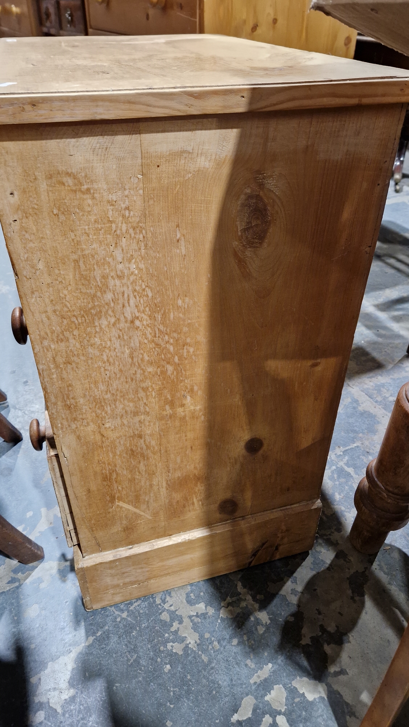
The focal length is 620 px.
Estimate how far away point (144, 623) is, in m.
1.053
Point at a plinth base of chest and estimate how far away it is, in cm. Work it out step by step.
Location: (194, 554)
Opposite edges: (80, 585), (316, 522)
Apparent size = √((316 − 80)² + (585 − 522)²) = 244 px
Physical size ≈ 42.0 cm
Depth = focal length × physical size / apparent size = 620 × 42.0 / 244 = 106.7 cm
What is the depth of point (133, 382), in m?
0.852
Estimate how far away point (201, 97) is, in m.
0.672
